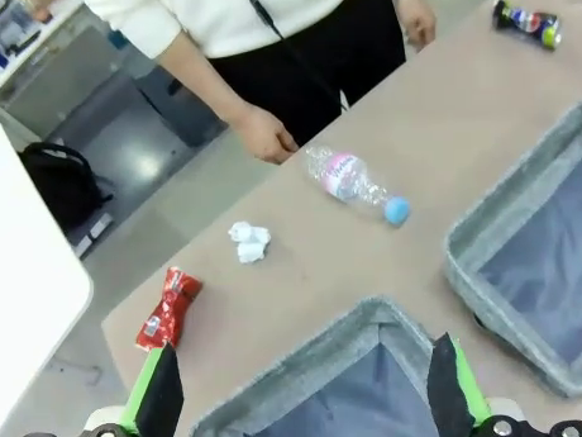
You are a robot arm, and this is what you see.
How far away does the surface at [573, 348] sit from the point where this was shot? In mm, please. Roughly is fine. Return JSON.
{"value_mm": 425}
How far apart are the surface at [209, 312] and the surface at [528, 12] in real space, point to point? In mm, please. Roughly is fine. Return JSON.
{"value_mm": 699}
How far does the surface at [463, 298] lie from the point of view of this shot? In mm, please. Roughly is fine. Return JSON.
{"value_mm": 466}
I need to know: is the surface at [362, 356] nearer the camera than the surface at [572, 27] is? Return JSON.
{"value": true}
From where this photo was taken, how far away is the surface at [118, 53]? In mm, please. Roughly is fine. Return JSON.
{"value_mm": 2531}
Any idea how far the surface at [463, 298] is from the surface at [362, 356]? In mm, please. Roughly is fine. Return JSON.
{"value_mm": 138}
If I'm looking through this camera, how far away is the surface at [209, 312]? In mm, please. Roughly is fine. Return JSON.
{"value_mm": 635}
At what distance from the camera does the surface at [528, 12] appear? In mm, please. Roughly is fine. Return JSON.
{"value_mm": 641}
